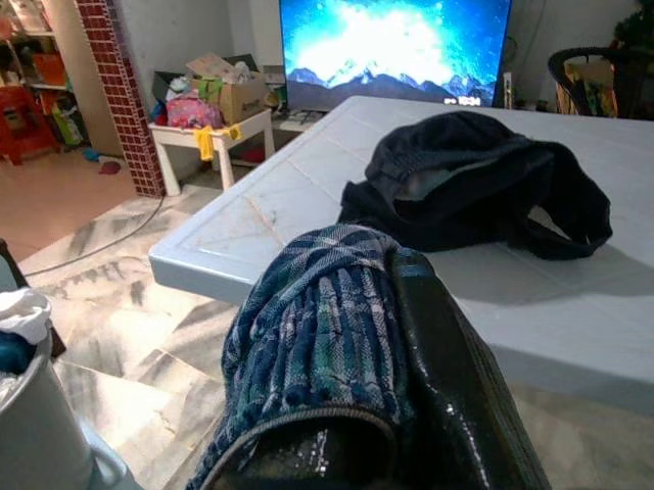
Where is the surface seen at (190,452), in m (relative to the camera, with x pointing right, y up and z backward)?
(-0.338, -0.523, -1.011)

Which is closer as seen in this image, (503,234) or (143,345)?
(503,234)

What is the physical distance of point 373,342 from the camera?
2.42 inches

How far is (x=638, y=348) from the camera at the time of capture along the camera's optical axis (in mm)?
357

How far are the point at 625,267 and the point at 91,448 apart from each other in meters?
0.881

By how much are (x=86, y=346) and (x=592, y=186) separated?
4.645 ft

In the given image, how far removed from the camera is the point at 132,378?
1194 millimetres

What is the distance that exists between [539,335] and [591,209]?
0.155 m

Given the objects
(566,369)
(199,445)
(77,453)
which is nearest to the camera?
(566,369)

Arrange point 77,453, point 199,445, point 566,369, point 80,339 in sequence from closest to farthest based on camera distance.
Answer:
point 566,369 < point 77,453 < point 199,445 < point 80,339

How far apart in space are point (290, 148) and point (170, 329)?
85.4 centimetres

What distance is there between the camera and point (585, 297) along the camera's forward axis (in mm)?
410

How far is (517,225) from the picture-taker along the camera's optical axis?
1.455 feet

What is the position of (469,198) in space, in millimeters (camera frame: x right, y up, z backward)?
(143, 43, -416)

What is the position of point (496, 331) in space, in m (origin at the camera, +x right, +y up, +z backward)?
(0.154, -0.083, -0.376)

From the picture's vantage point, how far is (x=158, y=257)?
495 millimetres

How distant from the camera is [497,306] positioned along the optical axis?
0.402 meters

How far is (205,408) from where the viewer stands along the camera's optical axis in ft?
3.626

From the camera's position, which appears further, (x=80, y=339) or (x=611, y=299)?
(x=80, y=339)

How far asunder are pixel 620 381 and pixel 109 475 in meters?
0.802

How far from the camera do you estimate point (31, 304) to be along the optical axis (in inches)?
23.03

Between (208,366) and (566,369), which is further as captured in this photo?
(208,366)

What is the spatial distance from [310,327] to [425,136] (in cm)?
40.5
